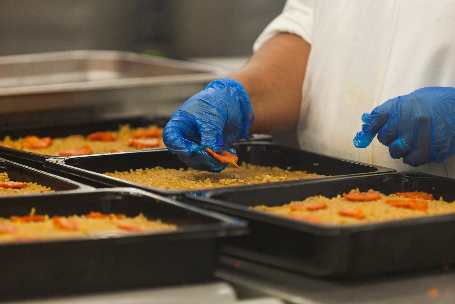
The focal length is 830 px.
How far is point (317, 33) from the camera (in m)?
1.04
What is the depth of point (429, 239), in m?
0.73
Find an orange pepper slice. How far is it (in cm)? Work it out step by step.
Location: (409, 204)
Endpoints: (385, 201), (427, 206)
Apparent size = √((427 - 385)² + (206 - 201)²) = 42 px
Actual size ≈ 4.2 cm
Distance = focal length · actual size / apparent size = 830 · 4.2 / 42 = 83.0 cm
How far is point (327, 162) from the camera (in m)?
0.97
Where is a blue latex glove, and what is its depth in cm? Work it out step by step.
Location: (209, 124)
Endpoints: (178, 156), (243, 87)
Apparent size = √((243 - 178)² + (156 - 87)²) = 95 px
Actual size ≈ 10.7 cm
Distance = focal length · actual size / apparent size = 830 · 10.7 / 95 = 93.5 cm
